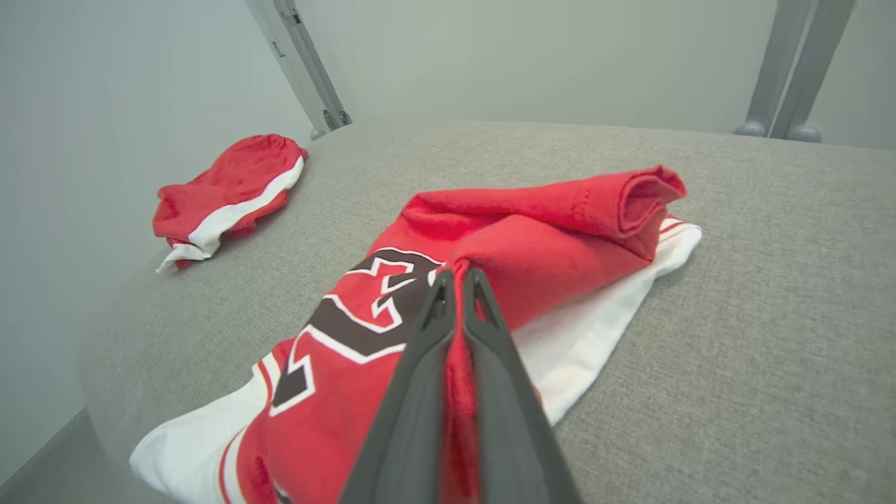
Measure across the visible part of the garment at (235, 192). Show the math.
Physical size ≈ 19.0 cm
Edge pixels: (162, 237), (305, 150)
Apparent size = sqrt((305 - 162)^2 + (237 - 150)^2) = 167 px
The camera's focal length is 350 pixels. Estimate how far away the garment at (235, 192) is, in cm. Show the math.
Depth = focal length * physical size / apparent size = 350 * 19.0 / 167 = 39.8 cm
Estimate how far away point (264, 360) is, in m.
0.226
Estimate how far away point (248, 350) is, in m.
0.251
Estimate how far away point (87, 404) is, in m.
0.298
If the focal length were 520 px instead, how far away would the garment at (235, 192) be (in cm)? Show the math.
Depth = focal length * physical size / apparent size = 520 * 19.0 / 167 = 59.2 cm
